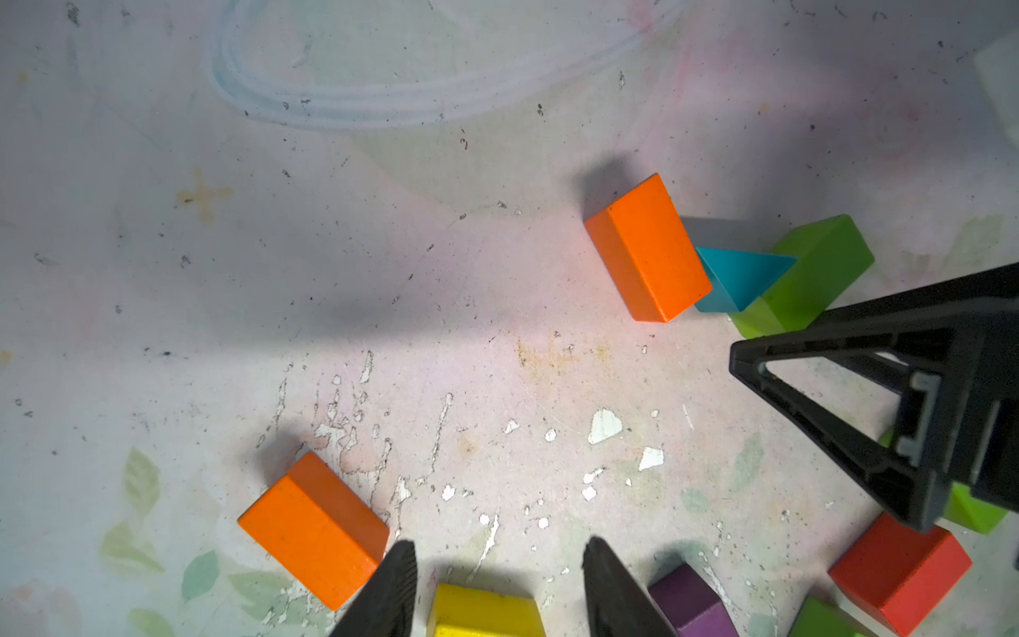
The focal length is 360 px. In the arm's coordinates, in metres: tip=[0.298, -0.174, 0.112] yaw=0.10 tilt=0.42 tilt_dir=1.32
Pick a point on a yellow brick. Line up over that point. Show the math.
Yellow brick: pixel (485, 612)
Going straight down, the gripper lands at: (472, 419)
Error right in the picture ≈ 0.005 m
Error up in the picture ≈ -0.092 m
Picture right, in the arm's axes = (cos(yaw), sin(yaw)) = (cos(0.10), sin(0.10)) = (0.995, 0.100)
Picture up, in the arm's axes = (-sin(yaw), cos(yaw)) = (-0.100, 0.995)
Move = error right × picture right + error up × picture up = 0.005 × (0.995, 0.100) + (-0.092) × (-0.100, 0.995) = (0.014, -0.091) m
New position = tip + move = (0.298, -0.174) + (0.014, -0.091) = (0.312, -0.265) m
Length of the move = √(0.014² + (-0.091)²) = 0.092 m
Lined up already (within 0.02 m)? 0.092 ≥ 0.02, so no
